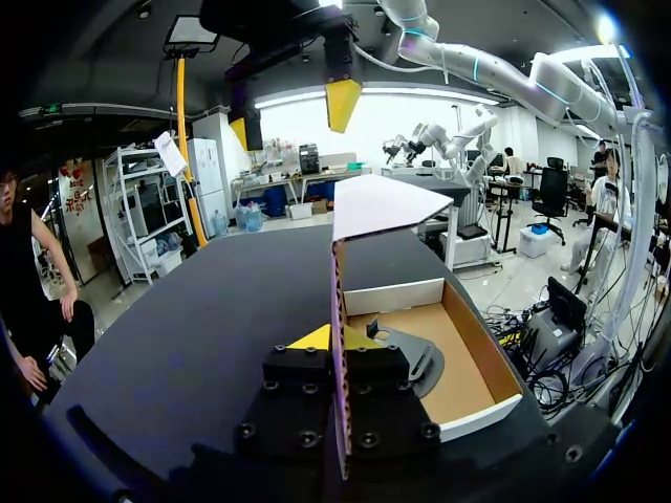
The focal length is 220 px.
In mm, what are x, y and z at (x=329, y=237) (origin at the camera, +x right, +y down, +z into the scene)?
(-20, -23, 597)

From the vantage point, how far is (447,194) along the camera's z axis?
125.2 centimetres

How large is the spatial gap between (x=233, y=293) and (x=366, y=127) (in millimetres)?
4780

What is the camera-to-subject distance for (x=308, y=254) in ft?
1.66

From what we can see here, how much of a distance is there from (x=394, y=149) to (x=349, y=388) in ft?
7.28

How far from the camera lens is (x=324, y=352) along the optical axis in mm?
80

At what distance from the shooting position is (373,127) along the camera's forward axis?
4.26 metres

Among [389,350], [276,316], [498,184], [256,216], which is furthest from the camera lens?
[256,216]

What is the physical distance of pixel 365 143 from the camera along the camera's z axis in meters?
4.38

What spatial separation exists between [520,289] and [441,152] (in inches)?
49.42

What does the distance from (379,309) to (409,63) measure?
201.69 inches

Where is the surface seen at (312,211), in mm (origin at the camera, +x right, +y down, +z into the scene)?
(-471, -677, 4248)

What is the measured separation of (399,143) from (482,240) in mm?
1236

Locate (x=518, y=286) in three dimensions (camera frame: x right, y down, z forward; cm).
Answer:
(149.2, 33.6, 134.9)

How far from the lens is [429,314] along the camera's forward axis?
24.8 centimetres

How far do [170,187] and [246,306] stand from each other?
3.93 metres

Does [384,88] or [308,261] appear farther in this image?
[384,88]

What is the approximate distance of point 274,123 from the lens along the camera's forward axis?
4.28 metres

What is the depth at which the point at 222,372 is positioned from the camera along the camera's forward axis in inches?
7.95

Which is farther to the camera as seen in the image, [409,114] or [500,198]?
[409,114]

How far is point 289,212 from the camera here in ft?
13.65

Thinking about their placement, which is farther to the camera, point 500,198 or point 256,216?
point 256,216

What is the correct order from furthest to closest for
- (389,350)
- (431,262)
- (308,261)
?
(308,261)
(431,262)
(389,350)
